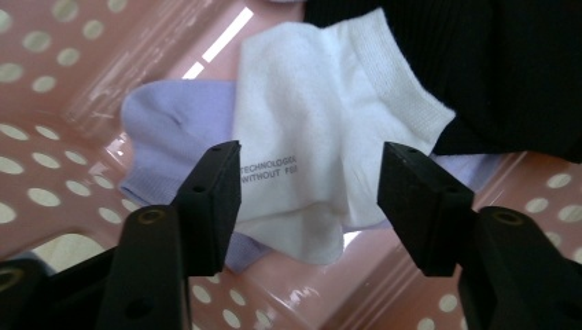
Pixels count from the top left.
(1) Please determine how far apart the lilac sock near (170, 127) and the basket floor near (62, 145) are. (Unit: cm) Reply in plain English.
Solution: The lilac sock near (170, 127) and the basket floor near (62, 145) are 4.4 cm apart.
(2) What is the true 3D distance from point (500, 88) to the white sock near (323, 129) (cm)? Reply in plain English.
Solution: The Euclidean distance from point (500, 88) to the white sock near (323, 129) measures 8.1 cm.
(3) Depth of the lilac sock near (170, 127) from the viewer (cm)? Reply in plain English.
Solution: The lilac sock near (170, 127) sits 13.5 cm from the camera.
(4) The black sock near (494, 62): more than 20 cm from the lens or not? Write 1 for yes and 0 for no.
Solution: 0
(5) Checking: how far is the basket floor near (62, 145) from my camera right now (cm)? Reply in plain English.
Solution: The basket floor near (62, 145) lies at roughly 12.4 cm from the camera.
(6) how far point (220, 114) from the black sock near (494, 62)
(Unit: cm) Reply in plain English.
Solution: A straight line from point (220, 114) to the black sock near (494, 62) would be 12.5 cm long.
(7) Camera-to-point (94, 66) range (cm)? Reply in plain English.
Solution: The distance between the camera and point (94, 66) comes out to 13.5 cm.
